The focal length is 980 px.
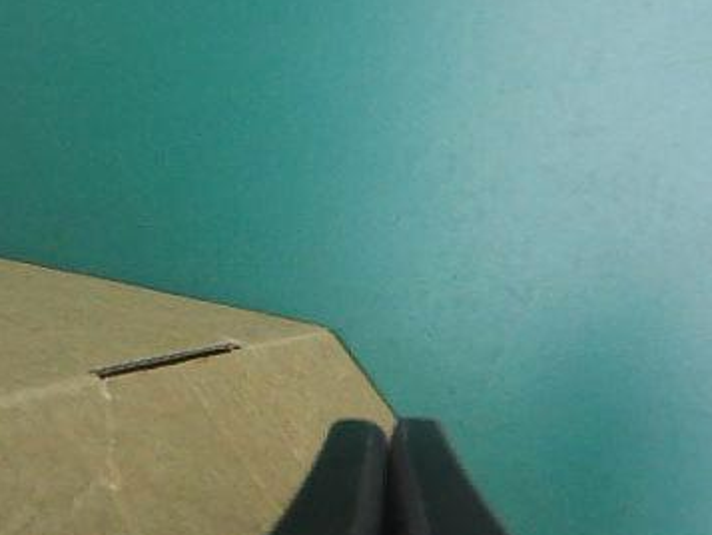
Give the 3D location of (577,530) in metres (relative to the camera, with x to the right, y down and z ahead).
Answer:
(0.056, 0.066, 0.252)

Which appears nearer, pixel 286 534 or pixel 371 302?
pixel 286 534

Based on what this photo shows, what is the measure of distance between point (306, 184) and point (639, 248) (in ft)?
0.301

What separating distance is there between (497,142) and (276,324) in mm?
76

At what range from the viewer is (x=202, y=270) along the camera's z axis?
0.926 ft

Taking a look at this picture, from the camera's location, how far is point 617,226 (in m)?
0.253

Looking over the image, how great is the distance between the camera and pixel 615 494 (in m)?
0.250

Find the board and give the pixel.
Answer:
[0, 480]

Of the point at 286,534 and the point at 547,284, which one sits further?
the point at 547,284

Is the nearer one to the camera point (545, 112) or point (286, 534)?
point (286, 534)

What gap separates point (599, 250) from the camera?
0.254 meters

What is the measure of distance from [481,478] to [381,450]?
0.156 m

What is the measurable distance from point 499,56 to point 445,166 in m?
0.033

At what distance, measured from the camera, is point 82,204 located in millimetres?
293

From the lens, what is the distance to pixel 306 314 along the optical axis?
274mm

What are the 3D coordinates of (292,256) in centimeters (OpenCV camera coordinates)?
(-1.8, -0.3, 27.6)

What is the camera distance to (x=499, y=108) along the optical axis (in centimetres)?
26.3

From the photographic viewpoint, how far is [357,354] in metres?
0.269
